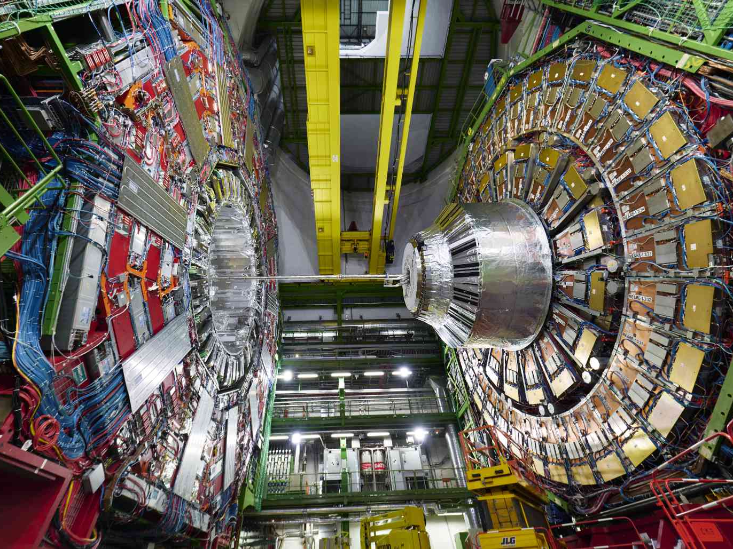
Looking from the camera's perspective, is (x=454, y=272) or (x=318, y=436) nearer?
(x=454, y=272)

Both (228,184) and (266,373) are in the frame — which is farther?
(266,373)

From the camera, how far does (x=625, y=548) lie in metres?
3.77

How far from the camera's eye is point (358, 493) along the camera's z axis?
8667 millimetres

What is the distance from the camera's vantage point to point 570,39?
416cm

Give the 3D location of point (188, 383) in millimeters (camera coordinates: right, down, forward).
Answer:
(-1804, 1112, 3826)

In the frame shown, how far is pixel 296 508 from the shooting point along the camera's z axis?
8512 mm

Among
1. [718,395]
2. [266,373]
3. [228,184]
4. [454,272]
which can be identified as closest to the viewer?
[718,395]

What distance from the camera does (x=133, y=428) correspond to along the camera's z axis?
9.32ft

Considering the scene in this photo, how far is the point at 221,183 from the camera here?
16.1ft

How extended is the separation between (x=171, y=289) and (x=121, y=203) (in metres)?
1.10

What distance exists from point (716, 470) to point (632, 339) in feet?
3.25

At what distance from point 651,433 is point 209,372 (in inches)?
170

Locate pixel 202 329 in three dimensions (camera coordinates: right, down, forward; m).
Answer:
(-1.89, 0.63, 4.35)

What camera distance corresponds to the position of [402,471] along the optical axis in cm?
1050

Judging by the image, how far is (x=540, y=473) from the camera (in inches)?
170

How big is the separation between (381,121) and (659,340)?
20.3 feet

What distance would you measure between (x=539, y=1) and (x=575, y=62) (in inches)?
78.4

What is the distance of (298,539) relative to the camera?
373 inches

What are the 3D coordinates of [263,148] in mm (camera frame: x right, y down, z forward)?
(-2185, -2666, 7943)

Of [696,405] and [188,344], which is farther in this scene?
[188,344]

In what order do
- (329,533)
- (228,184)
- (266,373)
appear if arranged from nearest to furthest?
(228,184), (266,373), (329,533)

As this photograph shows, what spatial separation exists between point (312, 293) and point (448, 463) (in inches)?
291
